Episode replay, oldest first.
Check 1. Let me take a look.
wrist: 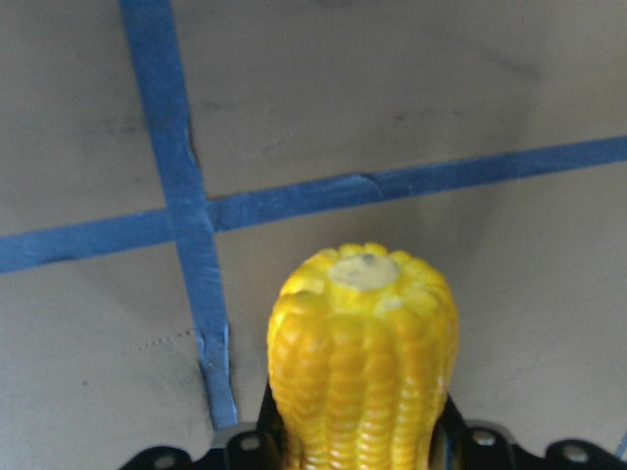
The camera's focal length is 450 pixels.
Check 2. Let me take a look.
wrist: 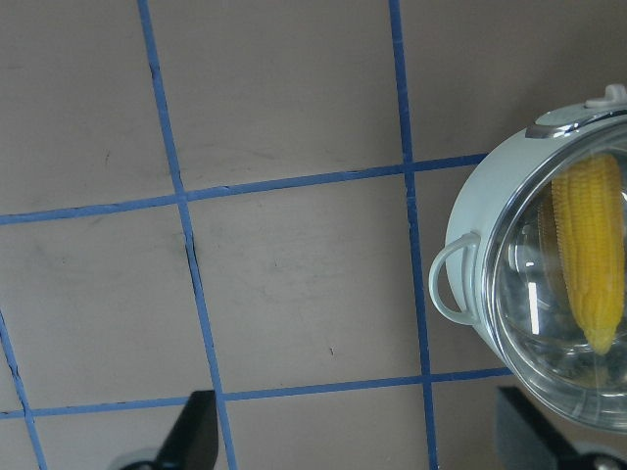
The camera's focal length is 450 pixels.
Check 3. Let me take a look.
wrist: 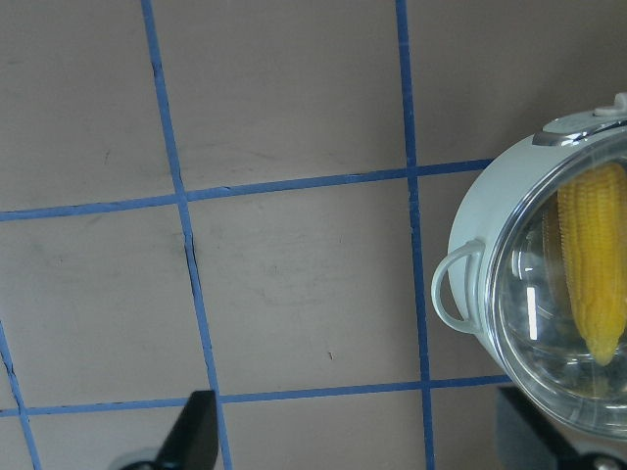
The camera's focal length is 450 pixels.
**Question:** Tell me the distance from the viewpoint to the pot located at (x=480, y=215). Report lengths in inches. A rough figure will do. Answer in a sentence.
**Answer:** In camera coordinates, the pot located at (x=480, y=215) has a depth of 15 inches.

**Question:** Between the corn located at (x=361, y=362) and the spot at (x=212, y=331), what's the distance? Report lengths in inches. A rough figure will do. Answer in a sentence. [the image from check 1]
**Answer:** Measured in 3D, the distance from the corn located at (x=361, y=362) to the spot at (x=212, y=331) is 2 inches.

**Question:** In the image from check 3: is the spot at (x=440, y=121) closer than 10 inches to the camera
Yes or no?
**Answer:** No

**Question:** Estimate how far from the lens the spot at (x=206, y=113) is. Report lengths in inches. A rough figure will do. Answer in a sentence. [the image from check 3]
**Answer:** The distance from the camera to the spot at (x=206, y=113) is 18 inches.

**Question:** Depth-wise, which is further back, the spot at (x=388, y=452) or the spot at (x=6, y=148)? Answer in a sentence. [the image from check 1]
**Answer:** Depth comparison of the spot at (x=388, y=452) and the spot at (x=6, y=148): the farther is the spot at (x=388, y=452).

